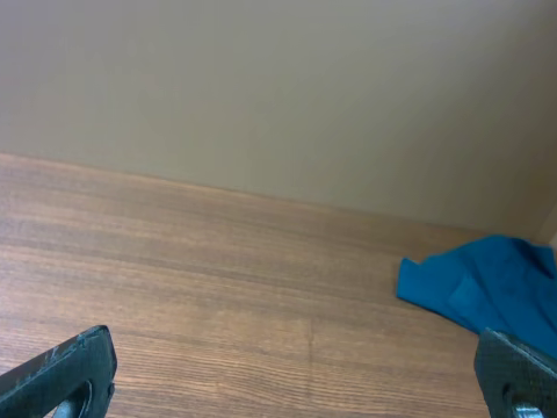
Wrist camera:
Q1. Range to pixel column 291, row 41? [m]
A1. 0.517 m

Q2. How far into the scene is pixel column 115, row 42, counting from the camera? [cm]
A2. 52.4 cm

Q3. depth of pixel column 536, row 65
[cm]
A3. 52.2 cm

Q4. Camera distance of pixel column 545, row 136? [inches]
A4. 22.6 in

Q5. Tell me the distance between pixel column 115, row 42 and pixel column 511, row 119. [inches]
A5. 23.3 in

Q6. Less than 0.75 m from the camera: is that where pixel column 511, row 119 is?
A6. yep

